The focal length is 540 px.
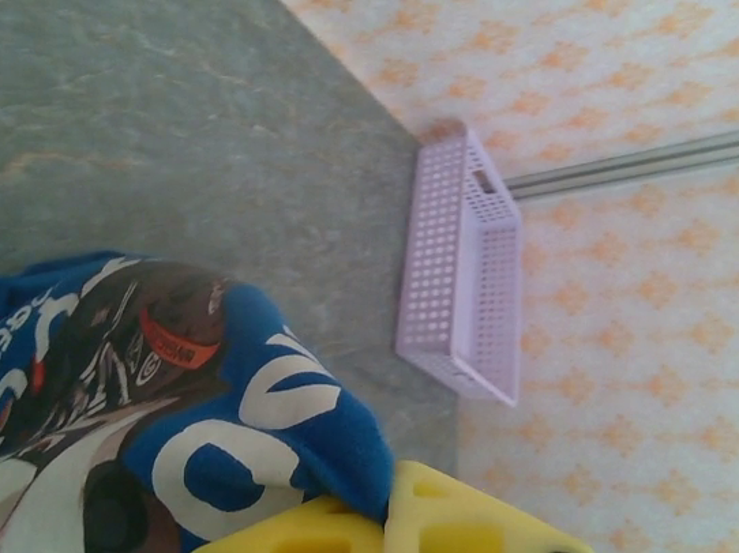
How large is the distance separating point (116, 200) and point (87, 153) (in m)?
0.034

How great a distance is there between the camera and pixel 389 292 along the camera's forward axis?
2.189ft

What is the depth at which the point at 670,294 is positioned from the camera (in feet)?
2.531

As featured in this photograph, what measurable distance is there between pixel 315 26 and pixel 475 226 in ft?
1.492

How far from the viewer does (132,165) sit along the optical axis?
378mm

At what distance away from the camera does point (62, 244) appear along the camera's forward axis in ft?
1.077

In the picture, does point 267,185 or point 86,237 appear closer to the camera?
point 86,237

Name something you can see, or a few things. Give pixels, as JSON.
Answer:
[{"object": "basket", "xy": [468, 270]}, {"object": "t-shirt", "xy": [255, 424]}]

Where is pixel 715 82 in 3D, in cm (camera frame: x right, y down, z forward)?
(42.9, -24.1, 66.0)

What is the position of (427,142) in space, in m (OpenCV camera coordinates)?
(0.086, -0.197, 0.795)

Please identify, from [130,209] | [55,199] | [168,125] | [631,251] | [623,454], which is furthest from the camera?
[631,251]

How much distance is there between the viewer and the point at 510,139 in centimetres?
80.8

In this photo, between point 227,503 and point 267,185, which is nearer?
point 227,503

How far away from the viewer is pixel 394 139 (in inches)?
28.56

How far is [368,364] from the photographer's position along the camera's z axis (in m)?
0.608

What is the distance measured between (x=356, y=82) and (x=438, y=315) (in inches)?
11.75

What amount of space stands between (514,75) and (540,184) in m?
0.269

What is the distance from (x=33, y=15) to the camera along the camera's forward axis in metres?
0.332
